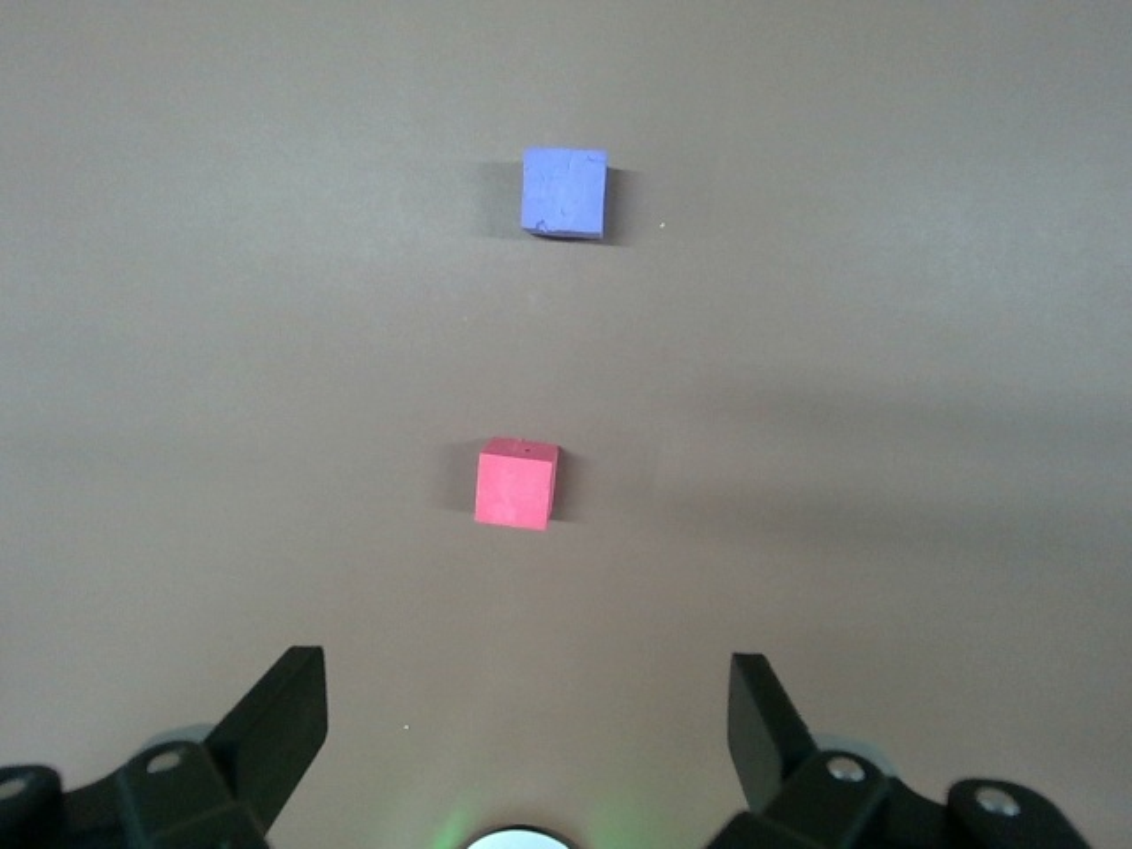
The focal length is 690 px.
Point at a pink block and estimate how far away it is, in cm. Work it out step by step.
Pixel: (517, 469)
Edge pixels: (478, 478), (552, 487)
Span in the image = √((552 - 478)² + (487 - 478)²) = 75 px
Actual span ≈ 6.1 cm
Distance = focal length × actual span / span in the image = 690 × 6.1 / 75 = 56.1 cm
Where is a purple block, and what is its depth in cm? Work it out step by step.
Pixel: (563, 181)
Edge pixels: (562, 235), (566, 149)
Span in the image = √((566 - 562)² + (235 - 149)²) = 86 px
Actual span ≈ 6.2 cm
Distance = focal length × actual span / span in the image = 690 × 6.2 / 86 = 49.7 cm
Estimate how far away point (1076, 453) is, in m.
0.585
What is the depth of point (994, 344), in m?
0.571
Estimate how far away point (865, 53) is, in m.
0.531
